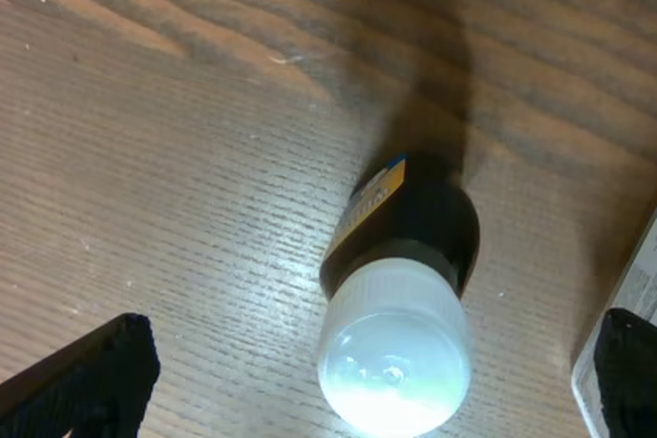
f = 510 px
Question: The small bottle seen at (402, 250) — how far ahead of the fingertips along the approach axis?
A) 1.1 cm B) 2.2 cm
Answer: B

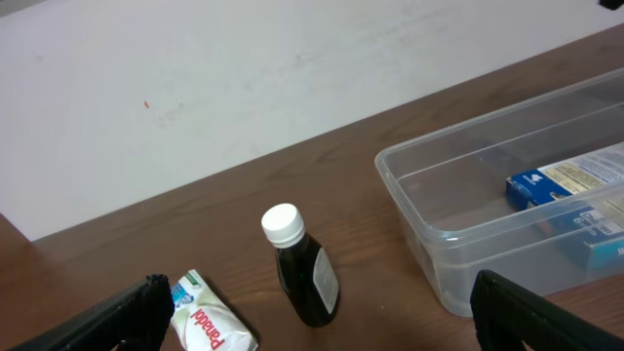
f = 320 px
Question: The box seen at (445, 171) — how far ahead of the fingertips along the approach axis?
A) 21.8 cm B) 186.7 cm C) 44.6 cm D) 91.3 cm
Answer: A

